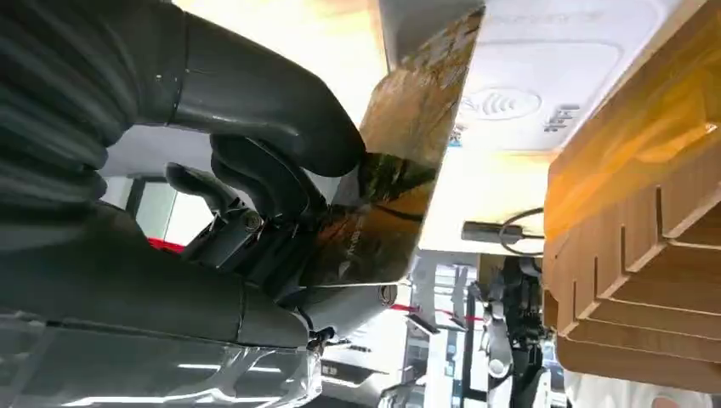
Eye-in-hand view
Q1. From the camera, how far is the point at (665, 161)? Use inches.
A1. roughly 5.7 in

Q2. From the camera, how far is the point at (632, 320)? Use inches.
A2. roughly 7.6 in

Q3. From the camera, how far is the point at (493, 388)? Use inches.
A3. roughly 67.3 in

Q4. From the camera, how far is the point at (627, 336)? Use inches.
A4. roughly 8.4 in

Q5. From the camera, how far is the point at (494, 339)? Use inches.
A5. roughly 70.3 in

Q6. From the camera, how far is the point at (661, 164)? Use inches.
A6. roughly 5.8 in

